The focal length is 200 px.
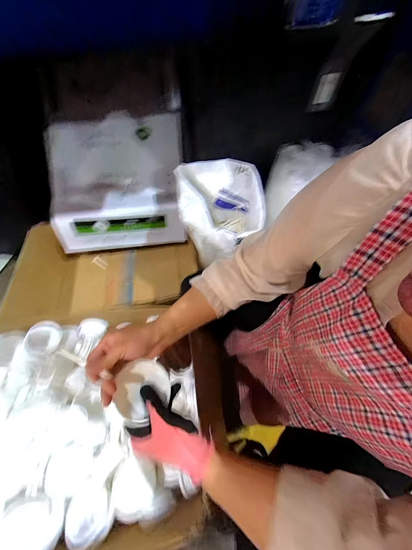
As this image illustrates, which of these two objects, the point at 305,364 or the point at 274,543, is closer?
the point at 274,543

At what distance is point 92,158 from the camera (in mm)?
863

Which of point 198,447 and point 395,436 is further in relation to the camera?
point 198,447

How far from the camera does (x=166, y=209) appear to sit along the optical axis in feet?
2.941

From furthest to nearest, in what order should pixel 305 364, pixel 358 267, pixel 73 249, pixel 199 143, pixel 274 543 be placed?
pixel 73 249, pixel 199 143, pixel 305 364, pixel 274 543, pixel 358 267

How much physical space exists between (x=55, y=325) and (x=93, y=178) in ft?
2.164

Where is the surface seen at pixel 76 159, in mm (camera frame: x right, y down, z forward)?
(-565, -505, 844)

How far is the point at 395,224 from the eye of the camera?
0.176 m

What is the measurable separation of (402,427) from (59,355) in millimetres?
727

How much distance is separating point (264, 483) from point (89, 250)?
102.5cm

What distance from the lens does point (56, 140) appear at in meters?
0.796

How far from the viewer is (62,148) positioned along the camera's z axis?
0.811m

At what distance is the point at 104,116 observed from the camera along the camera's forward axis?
821 millimetres

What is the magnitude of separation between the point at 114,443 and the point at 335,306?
24.33 inches

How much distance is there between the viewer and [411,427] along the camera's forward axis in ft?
0.658

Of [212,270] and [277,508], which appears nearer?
[277,508]

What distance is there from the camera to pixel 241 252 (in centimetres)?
38.7

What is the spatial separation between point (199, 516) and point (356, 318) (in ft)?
1.550

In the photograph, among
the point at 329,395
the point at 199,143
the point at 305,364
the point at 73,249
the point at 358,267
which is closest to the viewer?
the point at 358,267

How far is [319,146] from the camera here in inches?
27.40

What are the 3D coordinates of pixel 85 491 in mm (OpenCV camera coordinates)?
(-265, 472, 456)

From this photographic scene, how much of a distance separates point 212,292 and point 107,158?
89.1 cm

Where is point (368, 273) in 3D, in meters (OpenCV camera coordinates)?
(0.158, -0.003, 0.198)
